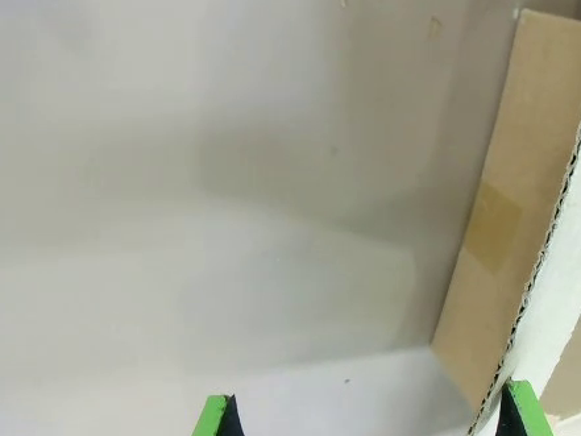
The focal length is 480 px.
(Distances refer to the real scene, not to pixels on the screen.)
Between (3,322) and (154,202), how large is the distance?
0.112 meters

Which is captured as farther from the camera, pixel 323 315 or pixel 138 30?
pixel 323 315

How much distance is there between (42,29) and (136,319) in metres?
0.167

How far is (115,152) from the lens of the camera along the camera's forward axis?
0.224 metres

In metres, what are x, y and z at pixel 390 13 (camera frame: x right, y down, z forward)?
(0.051, -0.108, 0.233)

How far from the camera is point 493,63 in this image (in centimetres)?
25.8

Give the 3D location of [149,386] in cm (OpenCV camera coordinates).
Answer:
(-9.4, 10.9, 29.1)

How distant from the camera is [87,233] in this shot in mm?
235

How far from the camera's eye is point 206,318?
28.5 cm

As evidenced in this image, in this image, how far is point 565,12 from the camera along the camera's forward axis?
234 mm

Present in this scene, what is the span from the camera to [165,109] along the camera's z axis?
226 mm

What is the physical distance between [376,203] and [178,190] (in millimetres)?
115

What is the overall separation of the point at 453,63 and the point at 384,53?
0.045 metres

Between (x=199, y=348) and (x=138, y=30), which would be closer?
(x=138, y=30)

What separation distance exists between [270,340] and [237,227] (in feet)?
0.288

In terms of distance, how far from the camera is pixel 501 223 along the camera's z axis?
25.0cm

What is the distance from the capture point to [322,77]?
241 millimetres

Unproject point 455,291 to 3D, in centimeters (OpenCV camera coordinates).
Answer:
(10.9, 4.8, 30.0)

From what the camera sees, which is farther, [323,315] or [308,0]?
[323,315]

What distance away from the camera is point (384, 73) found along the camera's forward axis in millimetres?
247

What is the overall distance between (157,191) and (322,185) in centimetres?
9.0
